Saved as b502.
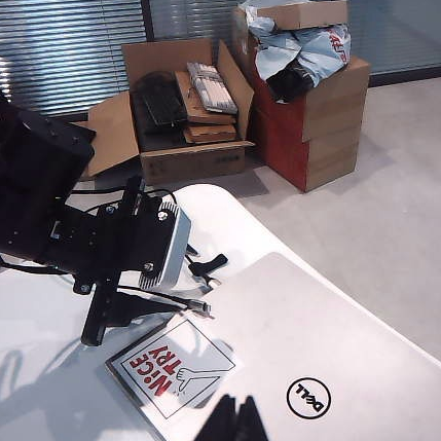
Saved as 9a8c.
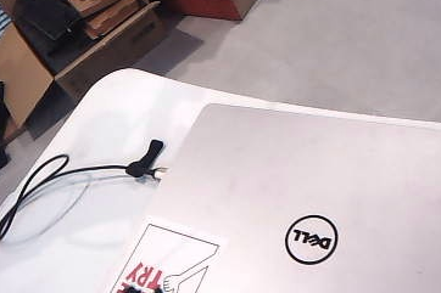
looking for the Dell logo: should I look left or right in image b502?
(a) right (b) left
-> (a)
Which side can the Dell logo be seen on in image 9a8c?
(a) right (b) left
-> (a)
